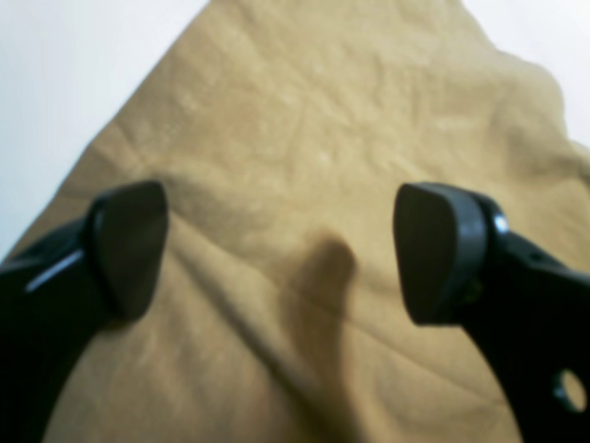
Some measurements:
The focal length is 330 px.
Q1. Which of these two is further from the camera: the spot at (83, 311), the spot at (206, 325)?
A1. the spot at (206, 325)

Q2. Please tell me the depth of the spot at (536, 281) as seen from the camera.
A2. roughly 0.063 meters

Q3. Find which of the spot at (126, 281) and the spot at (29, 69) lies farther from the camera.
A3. the spot at (29, 69)

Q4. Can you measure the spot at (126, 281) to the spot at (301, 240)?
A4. roughly 0.072 meters

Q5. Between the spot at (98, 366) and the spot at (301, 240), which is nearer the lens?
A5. the spot at (98, 366)

